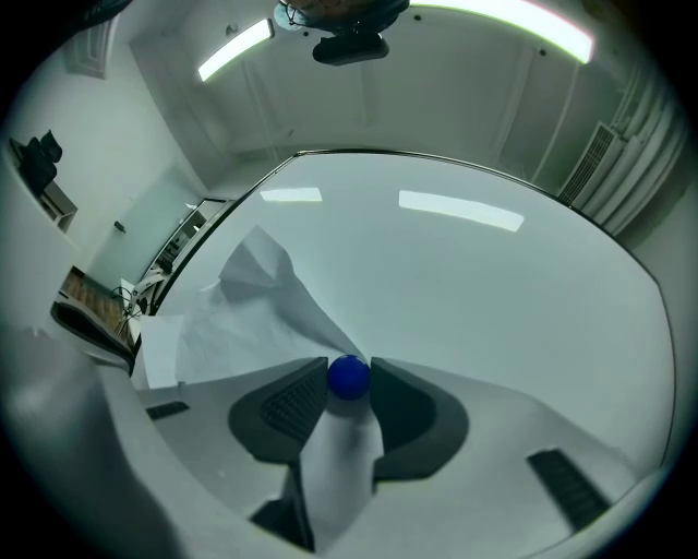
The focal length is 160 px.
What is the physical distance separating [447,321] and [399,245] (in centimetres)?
8.1

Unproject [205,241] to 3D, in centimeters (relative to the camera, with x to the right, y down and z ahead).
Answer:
(-24.4, -5.9, 22.3)

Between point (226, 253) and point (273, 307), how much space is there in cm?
13.2

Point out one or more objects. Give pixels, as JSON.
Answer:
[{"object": "blue magnet", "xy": [350, 376]}]

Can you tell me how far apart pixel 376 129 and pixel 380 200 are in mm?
1964

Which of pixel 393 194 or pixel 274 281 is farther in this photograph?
pixel 393 194

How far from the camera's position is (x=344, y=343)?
11.3 centimetres

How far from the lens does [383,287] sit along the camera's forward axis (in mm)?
133

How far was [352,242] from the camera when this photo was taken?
163 millimetres

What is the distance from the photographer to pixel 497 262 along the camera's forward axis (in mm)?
126

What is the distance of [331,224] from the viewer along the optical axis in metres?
0.184

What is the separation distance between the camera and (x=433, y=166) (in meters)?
0.230

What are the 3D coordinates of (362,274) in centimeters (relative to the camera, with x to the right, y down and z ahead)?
(1.1, -0.2, 14.2)

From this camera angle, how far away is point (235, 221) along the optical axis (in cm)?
23.3

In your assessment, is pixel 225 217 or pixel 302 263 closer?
pixel 302 263

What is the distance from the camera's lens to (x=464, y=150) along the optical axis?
1.204 metres

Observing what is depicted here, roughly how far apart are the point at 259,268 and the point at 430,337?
5.73 inches
